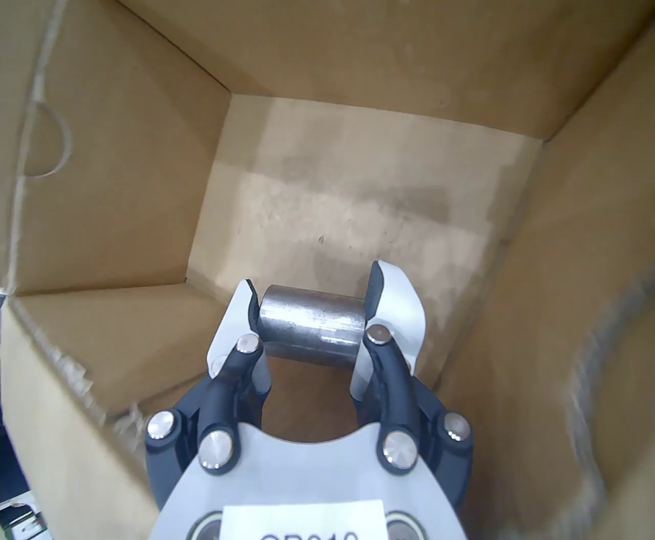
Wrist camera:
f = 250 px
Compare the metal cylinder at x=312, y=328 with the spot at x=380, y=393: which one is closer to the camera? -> Going with the spot at x=380, y=393.
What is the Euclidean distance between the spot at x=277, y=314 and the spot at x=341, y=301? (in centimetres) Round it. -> Estimated: 3 centimetres.
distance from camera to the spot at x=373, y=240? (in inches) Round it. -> It's roughly 8 inches from the lens.
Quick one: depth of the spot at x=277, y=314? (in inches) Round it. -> Somewhere near 4 inches.
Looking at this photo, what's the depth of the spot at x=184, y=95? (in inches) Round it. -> The depth is 9 inches.
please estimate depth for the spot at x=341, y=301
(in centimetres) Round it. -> About 12 centimetres.
